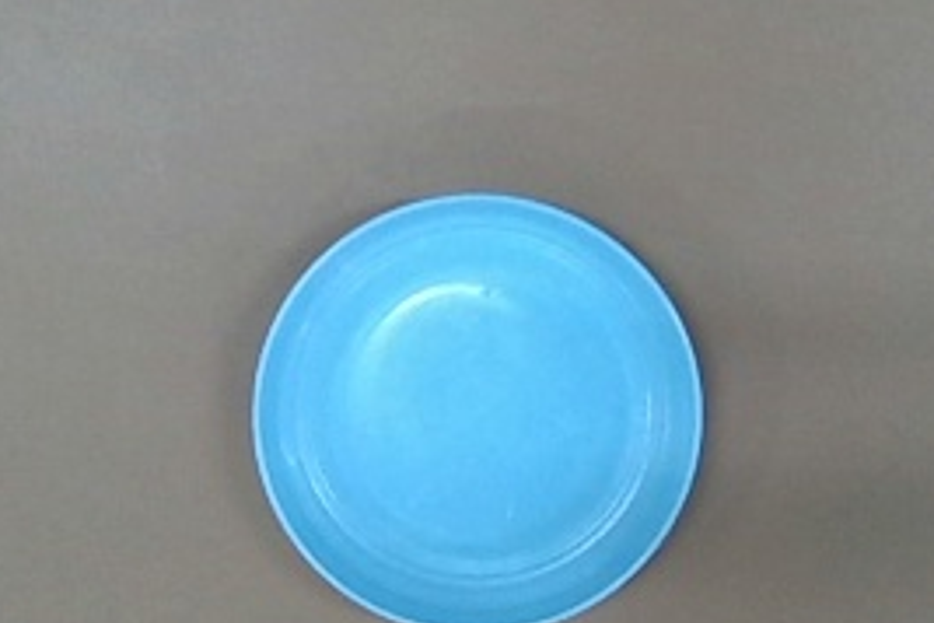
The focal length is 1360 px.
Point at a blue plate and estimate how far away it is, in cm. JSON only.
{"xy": [473, 386], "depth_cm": 62.4}
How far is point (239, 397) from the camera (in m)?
0.63
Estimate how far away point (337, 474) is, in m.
0.63
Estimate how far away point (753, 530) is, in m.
0.64
